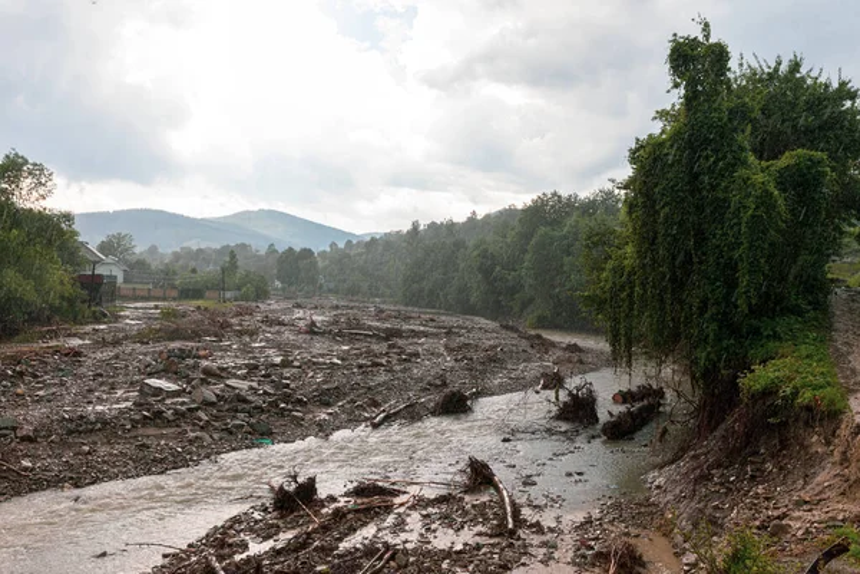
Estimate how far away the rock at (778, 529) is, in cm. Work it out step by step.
Edge pixels: (768, 529), (791, 529)
Real size ≈ 34.1 cm
Apparent size = 791 - 768 = 23 px
Focal length ≈ 550 px
Distance from the camera = focal length × real size / apparent size = 550 × 34.1 / 23 = 815.4 cm
